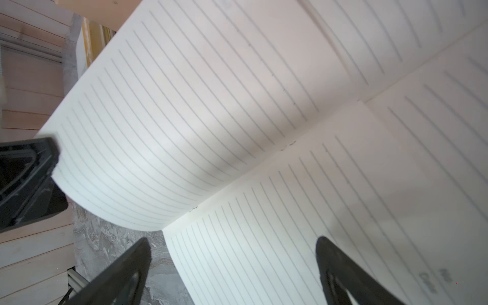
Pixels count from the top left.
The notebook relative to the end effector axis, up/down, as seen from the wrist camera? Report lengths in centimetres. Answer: 5.4 up
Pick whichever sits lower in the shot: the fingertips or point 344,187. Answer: the fingertips
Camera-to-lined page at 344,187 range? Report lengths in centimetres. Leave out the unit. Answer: 11.2
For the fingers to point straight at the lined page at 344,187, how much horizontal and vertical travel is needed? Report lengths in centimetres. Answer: 7.1 right and 1.7 up
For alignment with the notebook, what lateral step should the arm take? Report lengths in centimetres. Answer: 1.1 right
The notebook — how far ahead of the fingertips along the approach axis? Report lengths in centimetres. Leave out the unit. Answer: 3.7
